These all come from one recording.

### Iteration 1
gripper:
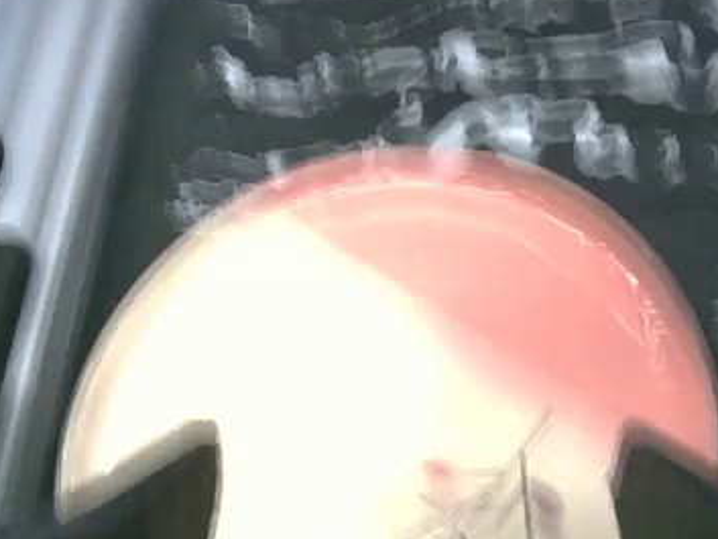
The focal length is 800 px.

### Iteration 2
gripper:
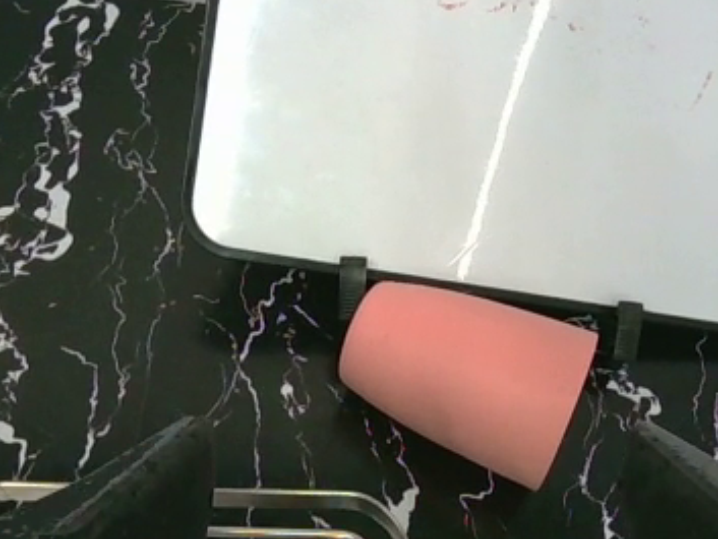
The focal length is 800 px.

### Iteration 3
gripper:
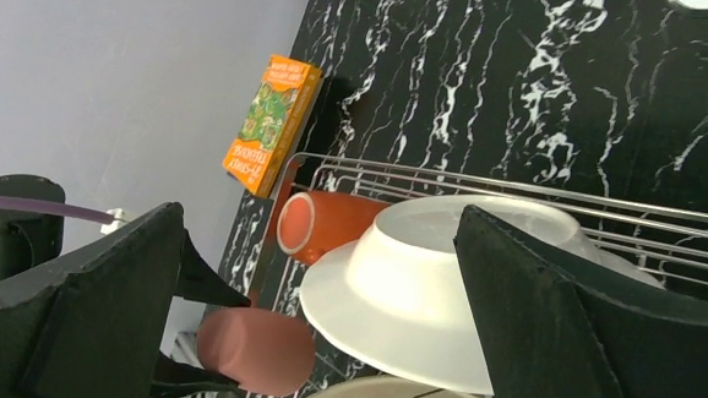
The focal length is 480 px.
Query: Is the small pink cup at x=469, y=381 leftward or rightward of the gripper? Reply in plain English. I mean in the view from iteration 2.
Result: The answer is right.
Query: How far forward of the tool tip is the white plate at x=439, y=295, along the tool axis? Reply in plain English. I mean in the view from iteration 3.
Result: About 1.4 cm along the axis.
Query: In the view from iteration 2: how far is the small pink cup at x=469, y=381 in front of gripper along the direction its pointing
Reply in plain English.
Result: 12.7 cm forward.
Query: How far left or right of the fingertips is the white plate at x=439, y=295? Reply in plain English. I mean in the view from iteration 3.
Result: I'd say 5.8 cm right.
